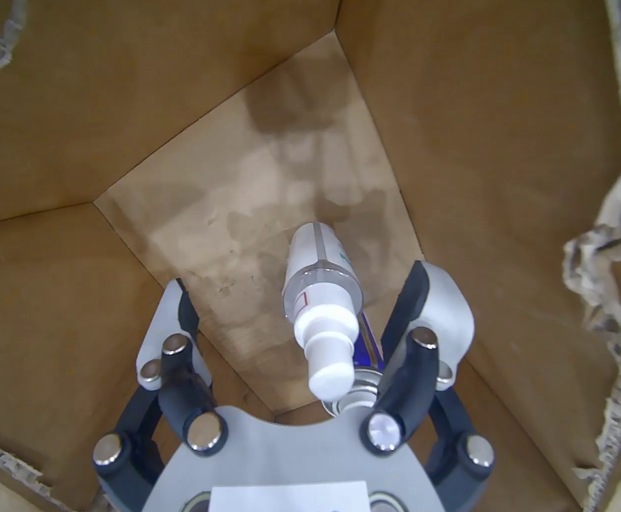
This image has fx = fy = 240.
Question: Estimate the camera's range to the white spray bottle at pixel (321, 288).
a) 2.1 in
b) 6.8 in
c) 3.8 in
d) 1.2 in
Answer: c

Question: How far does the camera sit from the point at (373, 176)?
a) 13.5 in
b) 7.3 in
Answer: b

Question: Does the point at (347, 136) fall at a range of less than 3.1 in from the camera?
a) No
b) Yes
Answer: a

